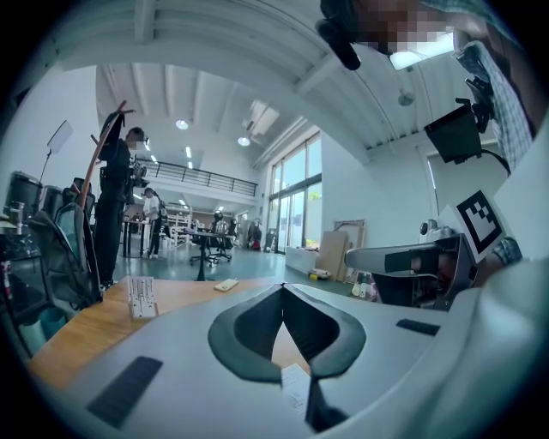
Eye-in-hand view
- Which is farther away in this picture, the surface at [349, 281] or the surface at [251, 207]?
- The surface at [251, 207].
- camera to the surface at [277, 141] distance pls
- 4.72 m.
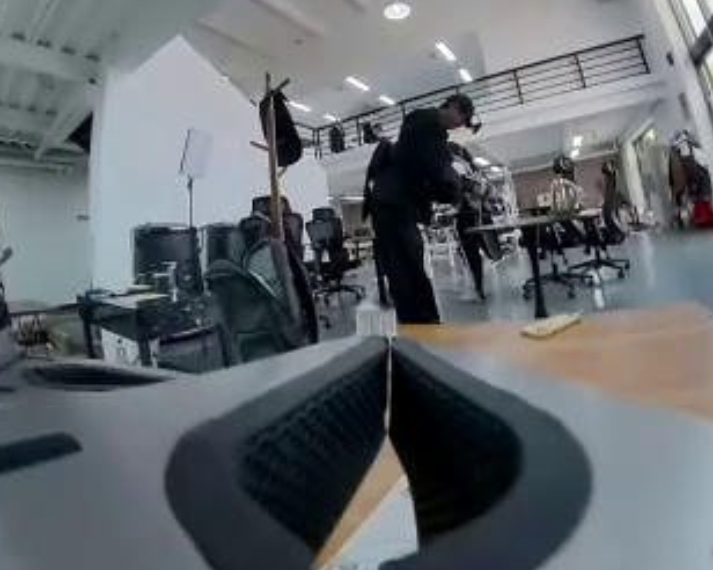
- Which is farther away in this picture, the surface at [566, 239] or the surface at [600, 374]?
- The surface at [566, 239].
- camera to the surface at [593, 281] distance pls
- 2.85 m.
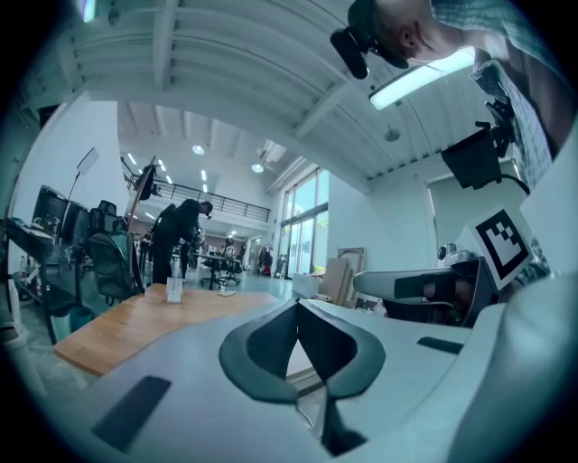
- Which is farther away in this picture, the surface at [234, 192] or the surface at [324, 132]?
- The surface at [234, 192].
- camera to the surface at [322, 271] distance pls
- 3.84 m.
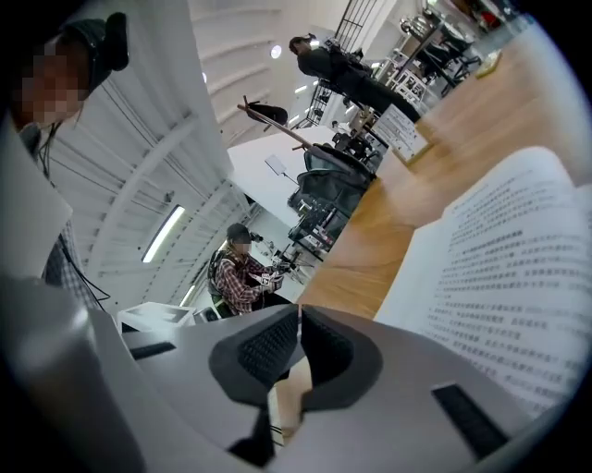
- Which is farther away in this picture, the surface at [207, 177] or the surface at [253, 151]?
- The surface at [253, 151].
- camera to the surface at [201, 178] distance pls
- 2.32 m.
